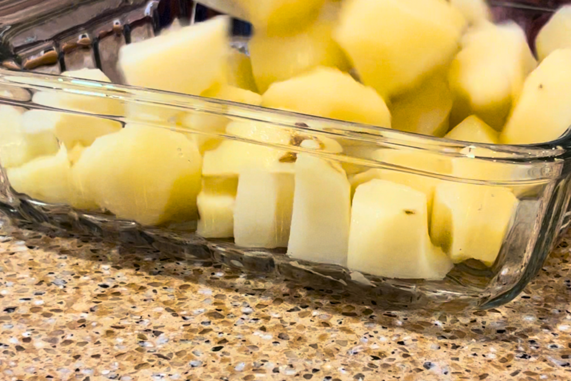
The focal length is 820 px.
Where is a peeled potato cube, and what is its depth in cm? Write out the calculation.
Pixel: (143, 174)
Opposite edges: (75, 163), (199, 184)
Size in pixels = sqrt((199 - 75)^2 + (184 - 163)^2) = 126 px
True size: about 4.4 cm
Distance from the camera = focal length * true size / size in pixels = 820 * 4.4 / 126 = 28.6 cm
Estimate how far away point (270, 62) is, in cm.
31.8
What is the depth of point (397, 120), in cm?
30.4
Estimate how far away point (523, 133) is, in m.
0.283
